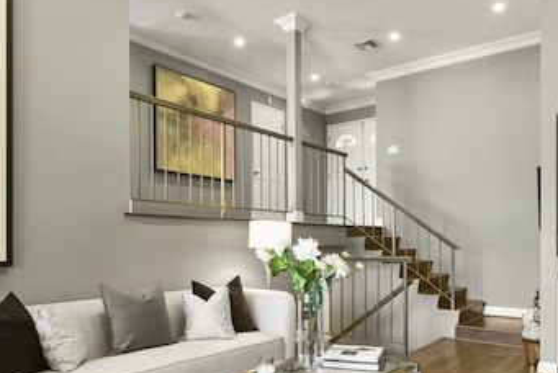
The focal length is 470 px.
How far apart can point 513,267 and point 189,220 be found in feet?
13.6

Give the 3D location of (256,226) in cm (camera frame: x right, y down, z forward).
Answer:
(-21, 40, 454)

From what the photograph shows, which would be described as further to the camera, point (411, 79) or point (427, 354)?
point (411, 79)

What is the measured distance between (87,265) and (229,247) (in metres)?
1.45

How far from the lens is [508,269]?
19.0ft

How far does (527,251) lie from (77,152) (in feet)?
16.9

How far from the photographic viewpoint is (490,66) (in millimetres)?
6299

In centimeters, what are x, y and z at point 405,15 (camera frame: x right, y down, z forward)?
(143, -188, 551)

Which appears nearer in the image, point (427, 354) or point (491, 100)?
point (427, 354)

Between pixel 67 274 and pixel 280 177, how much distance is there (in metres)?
4.59

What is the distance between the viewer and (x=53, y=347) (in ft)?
8.50

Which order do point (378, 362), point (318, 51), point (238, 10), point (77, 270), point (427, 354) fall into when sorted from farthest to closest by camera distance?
point (318, 51)
point (238, 10)
point (427, 354)
point (77, 270)
point (378, 362)

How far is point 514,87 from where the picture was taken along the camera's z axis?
19.9 feet

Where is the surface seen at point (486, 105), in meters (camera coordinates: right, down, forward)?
(2.76, -1.04, 6.28)

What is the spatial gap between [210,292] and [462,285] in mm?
4035

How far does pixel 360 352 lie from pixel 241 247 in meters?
2.48

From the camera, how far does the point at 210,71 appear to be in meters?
6.99

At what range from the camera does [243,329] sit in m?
3.55

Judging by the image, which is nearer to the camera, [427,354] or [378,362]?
[378,362]

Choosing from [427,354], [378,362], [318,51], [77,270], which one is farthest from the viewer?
[318,51]

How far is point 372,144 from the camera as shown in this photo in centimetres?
827

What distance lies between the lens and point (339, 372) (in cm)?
228

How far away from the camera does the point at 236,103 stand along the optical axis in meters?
7.33
